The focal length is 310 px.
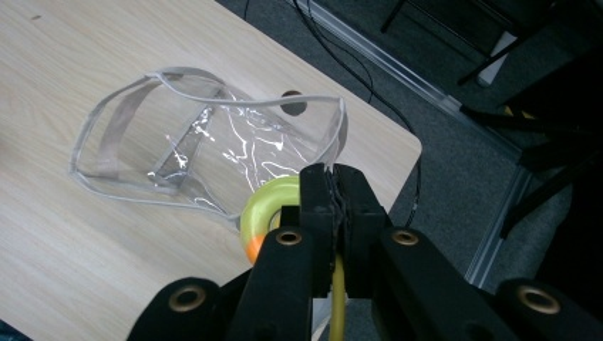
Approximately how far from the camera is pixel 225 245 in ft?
1.609

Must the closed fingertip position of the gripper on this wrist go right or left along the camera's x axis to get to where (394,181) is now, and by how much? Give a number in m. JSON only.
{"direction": "right", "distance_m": 0.161}

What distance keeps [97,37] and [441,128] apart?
123.9 cm

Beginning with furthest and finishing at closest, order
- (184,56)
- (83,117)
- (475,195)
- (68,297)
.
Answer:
1. (475,195)
2. (184,56)
3. (83,117)
4. (68,297)

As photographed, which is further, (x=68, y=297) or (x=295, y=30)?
(x=295, y=30)

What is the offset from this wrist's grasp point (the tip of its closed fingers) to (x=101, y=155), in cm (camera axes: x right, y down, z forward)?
(-27.0, -2.6, 29.1)

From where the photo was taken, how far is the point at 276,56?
1.885 feet

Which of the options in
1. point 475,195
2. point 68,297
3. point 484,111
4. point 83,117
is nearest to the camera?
point 68,297

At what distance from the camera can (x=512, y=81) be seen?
142.5 centimetres

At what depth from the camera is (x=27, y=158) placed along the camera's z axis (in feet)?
1.550

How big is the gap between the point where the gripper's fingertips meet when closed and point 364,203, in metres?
0.030

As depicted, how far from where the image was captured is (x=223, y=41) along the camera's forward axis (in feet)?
1.844

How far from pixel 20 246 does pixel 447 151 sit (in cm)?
134.7

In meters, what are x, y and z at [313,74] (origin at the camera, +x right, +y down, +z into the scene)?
(0.024, -0.180, 0.580)

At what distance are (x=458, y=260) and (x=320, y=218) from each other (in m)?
1.331

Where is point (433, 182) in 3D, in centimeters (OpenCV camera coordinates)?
(54.1, 5.1, 126.3)

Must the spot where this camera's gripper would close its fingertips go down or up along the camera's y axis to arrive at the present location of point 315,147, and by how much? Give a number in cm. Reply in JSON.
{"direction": "up", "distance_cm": 4.7}

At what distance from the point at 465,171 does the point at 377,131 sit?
0.906 m

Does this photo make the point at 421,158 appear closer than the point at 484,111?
Yes

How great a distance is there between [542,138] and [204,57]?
1503mm

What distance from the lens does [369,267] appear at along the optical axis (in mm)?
80

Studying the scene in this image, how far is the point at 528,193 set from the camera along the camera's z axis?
4.268 feet

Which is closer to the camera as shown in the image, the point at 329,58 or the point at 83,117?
the point at 83,117

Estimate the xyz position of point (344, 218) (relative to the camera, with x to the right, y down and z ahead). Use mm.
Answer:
(12, 13, 85)

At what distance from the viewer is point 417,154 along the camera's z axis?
22.80 inches

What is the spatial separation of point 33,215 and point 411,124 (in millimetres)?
1239

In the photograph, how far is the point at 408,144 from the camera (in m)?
0.581
